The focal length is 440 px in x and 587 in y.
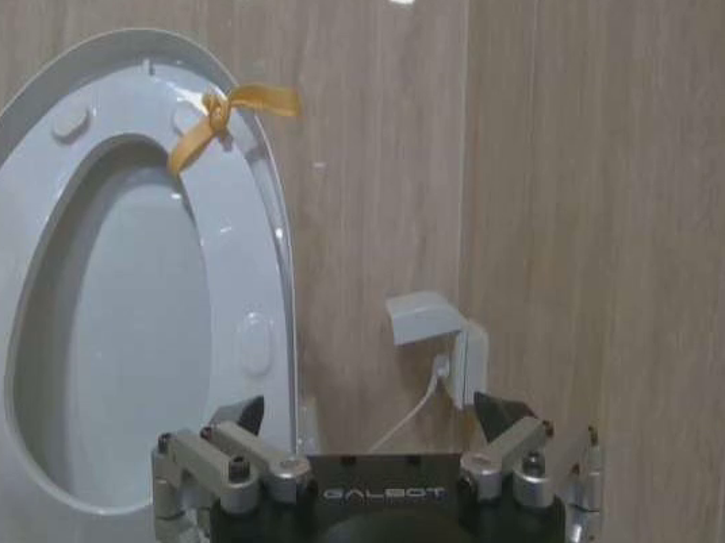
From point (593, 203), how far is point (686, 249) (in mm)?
123

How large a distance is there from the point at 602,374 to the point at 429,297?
294 millimetres

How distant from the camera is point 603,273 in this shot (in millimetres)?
425

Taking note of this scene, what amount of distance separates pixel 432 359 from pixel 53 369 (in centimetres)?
54.7

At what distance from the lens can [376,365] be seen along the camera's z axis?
2.508ft

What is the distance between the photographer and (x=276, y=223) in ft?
1.55

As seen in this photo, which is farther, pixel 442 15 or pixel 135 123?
pixel 442 15

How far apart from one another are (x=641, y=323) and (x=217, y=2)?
72.6 centimetres

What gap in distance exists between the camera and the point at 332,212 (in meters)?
0.76

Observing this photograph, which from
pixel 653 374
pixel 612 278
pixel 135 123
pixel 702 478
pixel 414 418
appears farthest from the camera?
pixel 414 418

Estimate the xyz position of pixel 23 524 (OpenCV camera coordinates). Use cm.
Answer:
(-34.5, 19.4, 43.2)

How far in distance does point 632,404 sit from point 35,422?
1.919 feet

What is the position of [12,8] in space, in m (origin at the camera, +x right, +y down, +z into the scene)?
(-0.587, -0.331, 0.714)

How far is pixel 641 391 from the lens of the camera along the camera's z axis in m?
0.37

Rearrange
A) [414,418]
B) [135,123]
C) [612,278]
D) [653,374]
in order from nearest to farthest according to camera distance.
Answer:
[653,374] < [612,278] < [135,123] < [414,418]

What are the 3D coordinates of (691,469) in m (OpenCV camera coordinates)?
(0.241, 0.109, 0.320)

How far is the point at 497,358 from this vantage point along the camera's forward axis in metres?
0.67

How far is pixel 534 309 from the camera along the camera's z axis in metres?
0.56

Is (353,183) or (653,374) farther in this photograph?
(353,183)

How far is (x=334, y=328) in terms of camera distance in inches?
29.93

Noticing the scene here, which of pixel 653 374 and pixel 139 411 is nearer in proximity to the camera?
pixel 653 374

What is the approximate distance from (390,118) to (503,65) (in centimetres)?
19.8

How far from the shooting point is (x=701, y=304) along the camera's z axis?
0.32 metres
